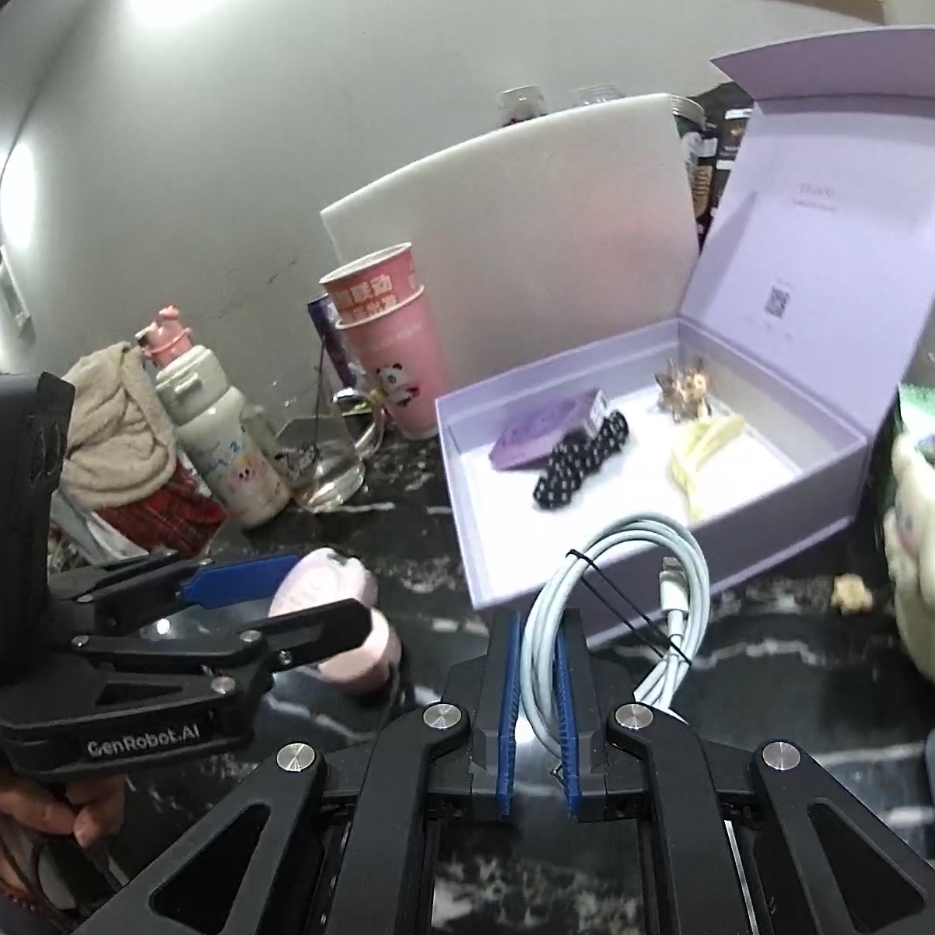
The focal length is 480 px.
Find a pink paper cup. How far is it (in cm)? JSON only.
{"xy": [397, 350], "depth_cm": 38.8}
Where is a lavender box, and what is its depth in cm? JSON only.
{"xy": [812, 287], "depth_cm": 24.5}
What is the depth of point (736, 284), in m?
0.313
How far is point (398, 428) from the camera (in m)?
0.485
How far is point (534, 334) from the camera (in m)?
0.418
